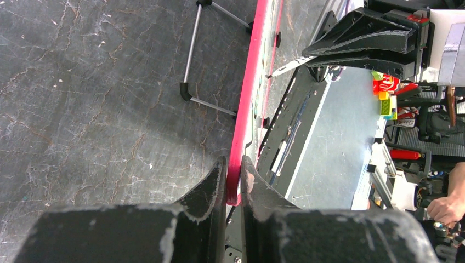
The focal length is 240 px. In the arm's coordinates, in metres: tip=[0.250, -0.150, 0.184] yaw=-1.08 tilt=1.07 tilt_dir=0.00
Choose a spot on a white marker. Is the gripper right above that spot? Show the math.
White marker: pixel (301, 60)
Spot straight below the gripper: (137, 149)
Gap right in the picture ~ 0.178 m
Gap up in the picture ~ 0.115 m
Picture right, in the arm's axes = (cos(yaw), sin(yaw)) = (cos(-1.08), sin(-1.08)) = (0.471, -0.882)
Picture up, in the arm's axes = (-sin(yaw), cos(yaw)) = (0.882, 0.471)
Move = gap right * picture right + gap up * picture up = 0.178 * (0.471, -0.882) + 0.115 * (0.882, 0.471) = (0.185, -0.103) m
New position = tip + move = (0.250, -0.150) + (0.185, -0.103) = (0.435, -0.253) m
Distance to move = sqrt(0.185**2 + (-0.103)**2) = 0.212 m
Lined up (within 0.02 m)? 0.212 >= 0.02, so no
